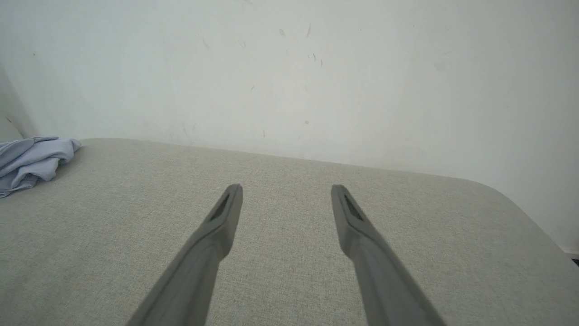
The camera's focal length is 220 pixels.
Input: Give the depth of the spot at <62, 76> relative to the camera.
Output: I'd say 71.0 cm.
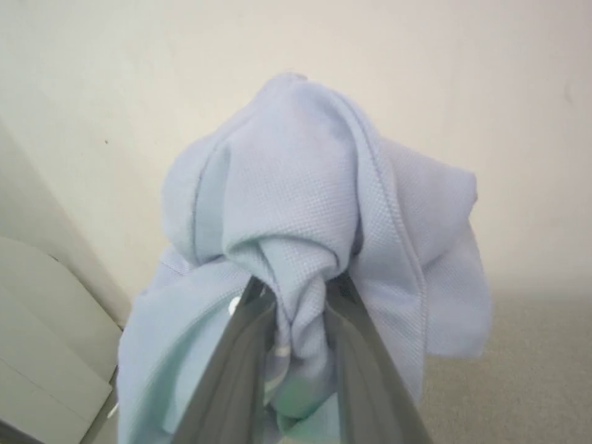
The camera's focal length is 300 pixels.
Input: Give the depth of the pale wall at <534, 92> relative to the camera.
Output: I'd say 31.8 cm.
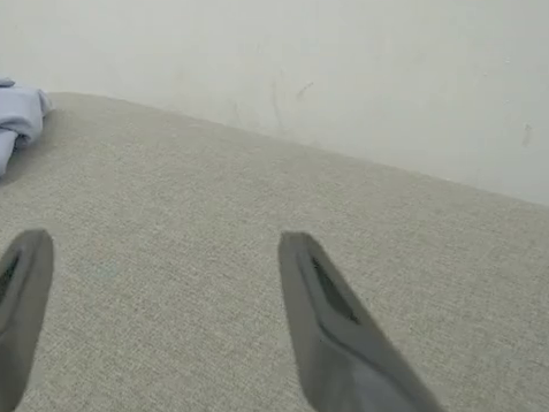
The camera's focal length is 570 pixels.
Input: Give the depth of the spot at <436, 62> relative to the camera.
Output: I'd say 57.2 cm.
